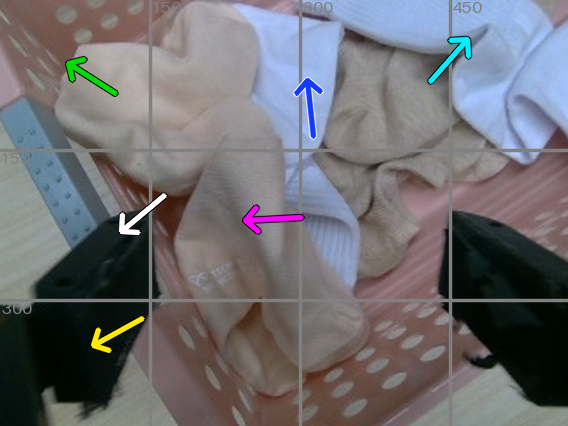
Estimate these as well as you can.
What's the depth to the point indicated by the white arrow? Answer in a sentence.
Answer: Measured from the camera, the point indicated by the white arrow is 8.2cm away.
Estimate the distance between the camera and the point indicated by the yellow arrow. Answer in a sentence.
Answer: From where the picture was taken, the point indicated by the yellow arrow is about 6.5cm away.
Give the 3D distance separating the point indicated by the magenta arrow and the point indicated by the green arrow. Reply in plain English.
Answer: Straight-line distance, the point indicated by the magenta arrow to the point indicated by the green arrow: 13.0cm.
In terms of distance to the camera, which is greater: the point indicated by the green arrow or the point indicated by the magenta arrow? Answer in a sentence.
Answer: Comparing the point indicated by the magenta arrow and the point indicated by the green arrow, the more distant object is the point indicated by the green arrow.
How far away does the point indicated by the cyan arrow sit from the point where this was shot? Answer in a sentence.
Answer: By my estimate, the point indicated by the cyan arrow is 17.4cm from the camera.
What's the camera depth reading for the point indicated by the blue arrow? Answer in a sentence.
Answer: The point indicated by the blue arrow lies at roughly 18.8cm from the camera.
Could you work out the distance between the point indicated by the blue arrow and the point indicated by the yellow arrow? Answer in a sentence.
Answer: The vector from the point indicated by the blue arrow to the point indicated by the yellow arrow has a length of 15.7cm.
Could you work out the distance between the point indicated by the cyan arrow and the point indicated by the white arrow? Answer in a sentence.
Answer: The segment joining the point indicated by the cyan arrow and the point indicated by the white arrow has a length of 17.0cm.
